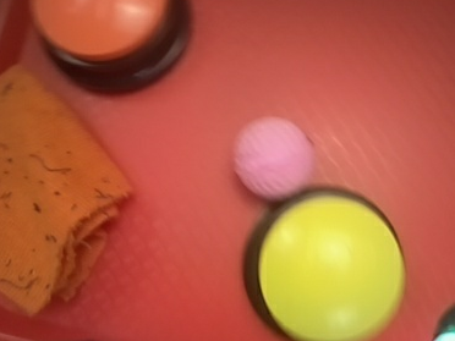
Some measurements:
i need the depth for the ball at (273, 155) 21 cm
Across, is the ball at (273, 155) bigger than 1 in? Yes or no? Yes
